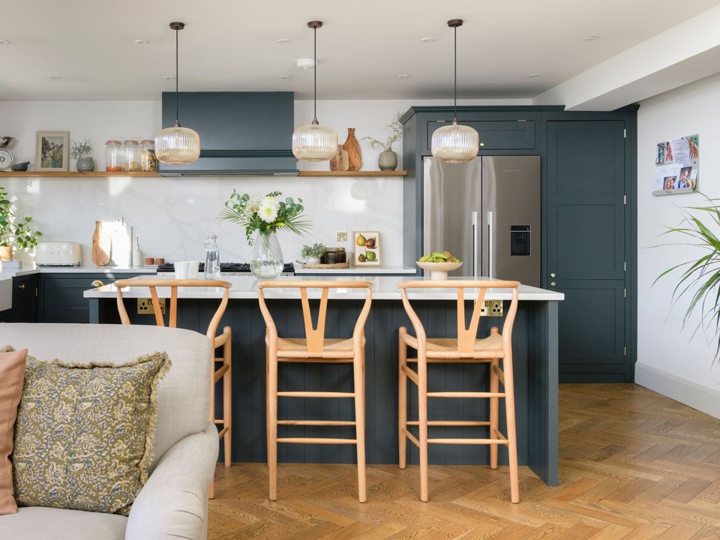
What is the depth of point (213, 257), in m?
3.83
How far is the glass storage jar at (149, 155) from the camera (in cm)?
584.0
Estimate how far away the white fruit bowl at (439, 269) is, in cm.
345.7
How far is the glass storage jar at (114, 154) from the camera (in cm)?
590.6
